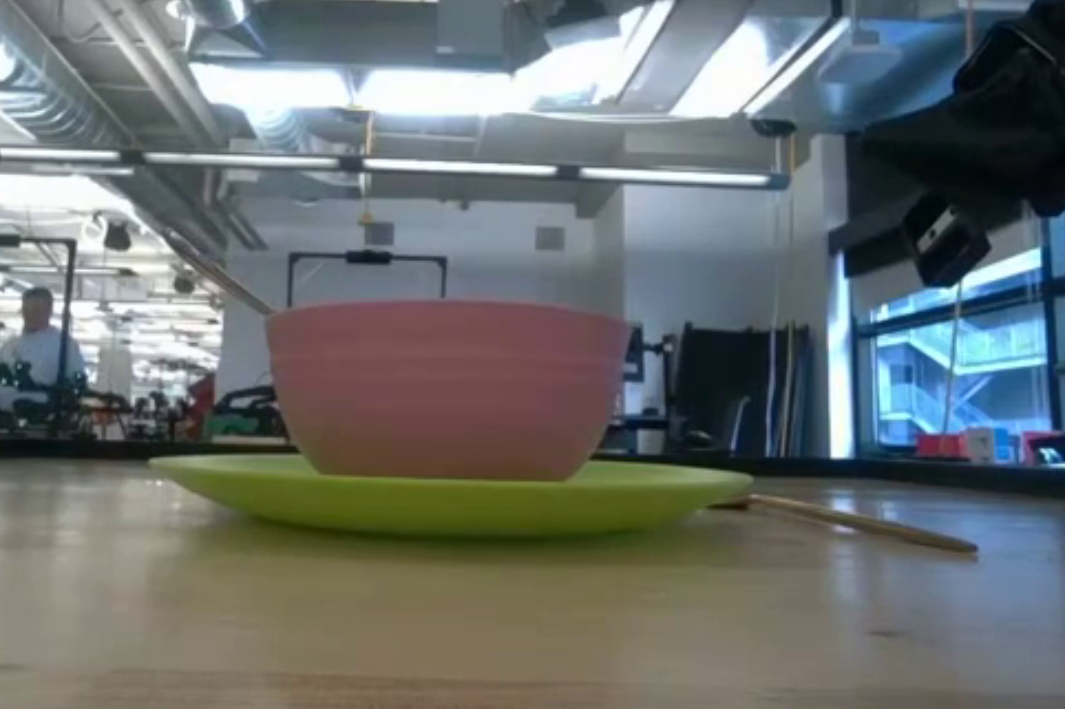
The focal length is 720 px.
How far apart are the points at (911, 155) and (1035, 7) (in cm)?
11.5
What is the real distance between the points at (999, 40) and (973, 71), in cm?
2.1
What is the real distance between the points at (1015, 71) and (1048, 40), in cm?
4.5
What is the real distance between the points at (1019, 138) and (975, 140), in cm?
1.7
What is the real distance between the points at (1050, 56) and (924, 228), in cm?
11.0
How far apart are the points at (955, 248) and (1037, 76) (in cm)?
11.3
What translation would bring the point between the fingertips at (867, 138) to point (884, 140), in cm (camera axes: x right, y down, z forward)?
0.4, 0.4, -0.9
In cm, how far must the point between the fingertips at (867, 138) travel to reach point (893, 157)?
1.7
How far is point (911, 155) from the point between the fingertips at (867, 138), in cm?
2.4
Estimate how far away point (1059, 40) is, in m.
0.375
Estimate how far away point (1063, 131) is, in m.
0.328
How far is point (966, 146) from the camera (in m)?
0.350
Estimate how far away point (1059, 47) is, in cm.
37.2
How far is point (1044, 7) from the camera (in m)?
0.382
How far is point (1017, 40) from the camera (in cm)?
38.8
